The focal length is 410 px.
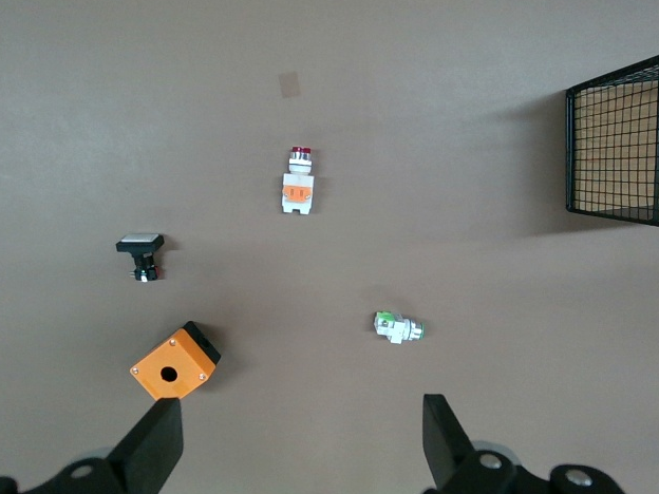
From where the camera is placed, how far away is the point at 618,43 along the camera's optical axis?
502 mm

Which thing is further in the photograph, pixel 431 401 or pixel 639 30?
pixel 639 30

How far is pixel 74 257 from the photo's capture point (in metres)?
0.56

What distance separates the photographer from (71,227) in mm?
552

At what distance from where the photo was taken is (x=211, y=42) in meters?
0.51

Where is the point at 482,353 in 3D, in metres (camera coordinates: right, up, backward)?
(0.219, -0.152, -0.583)

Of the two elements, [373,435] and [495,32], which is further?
[373,435]

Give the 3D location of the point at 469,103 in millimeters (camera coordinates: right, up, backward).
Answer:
(177, 181, -517)

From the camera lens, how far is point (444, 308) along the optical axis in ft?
1.87

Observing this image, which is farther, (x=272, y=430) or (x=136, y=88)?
(x=272, y=430)

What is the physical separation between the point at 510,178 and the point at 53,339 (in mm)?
674

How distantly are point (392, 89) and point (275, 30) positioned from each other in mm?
161

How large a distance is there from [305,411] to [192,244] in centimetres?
29.3

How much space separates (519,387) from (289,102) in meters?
0.51

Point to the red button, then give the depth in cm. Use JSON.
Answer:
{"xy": [298, 186], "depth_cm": 51.5}

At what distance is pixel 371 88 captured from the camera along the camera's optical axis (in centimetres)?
51.5

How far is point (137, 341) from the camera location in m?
0.58

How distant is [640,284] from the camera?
56.1 centimetres
